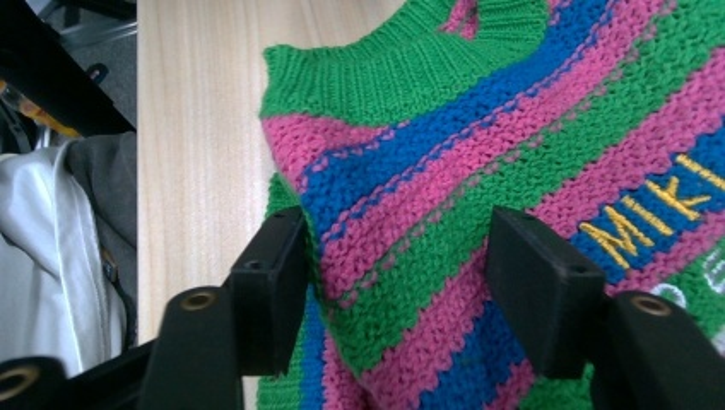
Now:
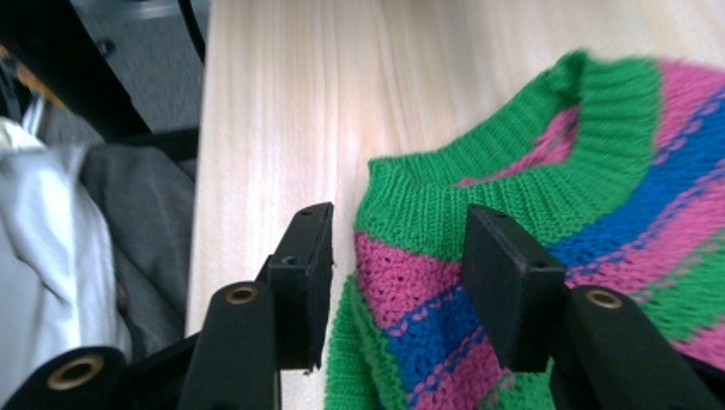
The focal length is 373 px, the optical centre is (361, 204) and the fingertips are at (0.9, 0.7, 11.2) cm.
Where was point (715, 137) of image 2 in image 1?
out of view
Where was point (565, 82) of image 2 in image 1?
out of view
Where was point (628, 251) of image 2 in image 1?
[520, 100]
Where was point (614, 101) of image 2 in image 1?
out of view
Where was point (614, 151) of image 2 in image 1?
[515, 20]
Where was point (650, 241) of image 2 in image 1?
[543, 90]
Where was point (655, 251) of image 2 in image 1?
[547, 98]
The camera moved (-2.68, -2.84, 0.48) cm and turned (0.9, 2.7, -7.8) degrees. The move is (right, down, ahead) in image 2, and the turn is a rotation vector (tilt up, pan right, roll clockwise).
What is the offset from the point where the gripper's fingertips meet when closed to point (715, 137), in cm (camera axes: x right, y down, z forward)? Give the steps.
In image 1: out of view, so can't triangulate
Depth ≈ 10.0 cm
Right of the camera = (x − centre x) × depth / focal length = (715 − 361) × 10.0 / 373 = 9.5 cm
Down from the camera = (y − centre y) × depth / focal length = (137 − 204) × 10.0 / 373 = -1.8 cm
From the fingertips = (right, down, depth) − fingertips = (9.5, -1.8, 10.0) − (0.9, 0.7, 11.2) = (8.6, -2.5, -1.2) cm
Would the fingertips close on that exact spot? no
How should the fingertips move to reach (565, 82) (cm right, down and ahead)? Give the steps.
In image 1: out of view, so can't triangulate
Depth ≈ 12.3 cm
Right of the camera = (x − centre x) × depth / focal length = (565 − 361) × 12.3 / 373 = 6.7 cm
Down from the camera = (y − centre y) × depth / focal length = (82 − 204) × 12.3 / 373 = -4.0 cm
From the fingertips = (right, down, depth) − fingertips = (6.7, -4.0, 12.3) − (0.9, 0.7, 11.2) = (5.8, -4.7, 1.1) cm
Would the fingertips close on that exact spot? no
